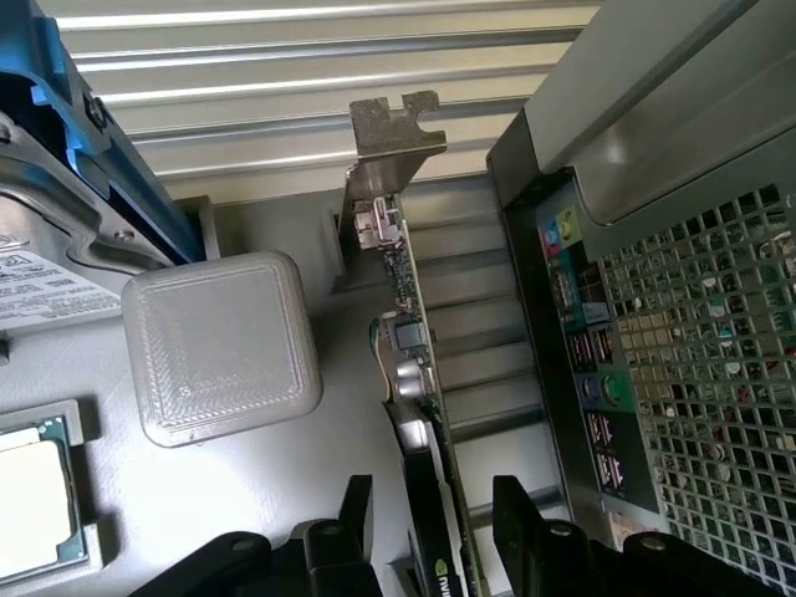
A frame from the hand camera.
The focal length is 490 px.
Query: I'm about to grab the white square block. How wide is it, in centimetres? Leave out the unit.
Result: 2.8
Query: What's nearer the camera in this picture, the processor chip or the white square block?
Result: white square block
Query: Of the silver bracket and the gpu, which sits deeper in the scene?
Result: gpu
